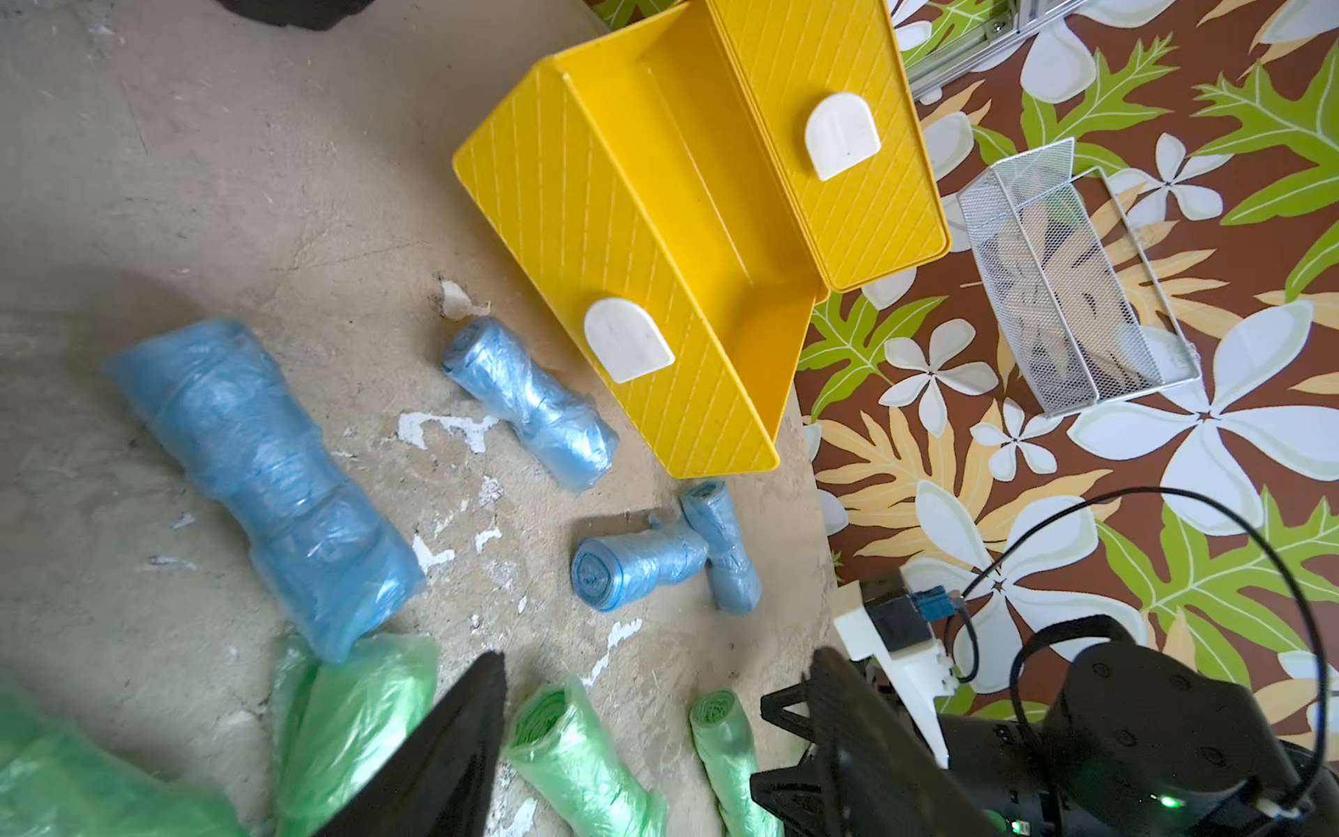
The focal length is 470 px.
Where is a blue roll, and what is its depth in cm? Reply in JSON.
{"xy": [555, 420], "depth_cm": 25.0}
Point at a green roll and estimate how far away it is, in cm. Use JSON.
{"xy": [560, 754], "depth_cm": 21.0}
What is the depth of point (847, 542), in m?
0.73
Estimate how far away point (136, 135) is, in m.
0.17
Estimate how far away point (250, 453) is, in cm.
14.6
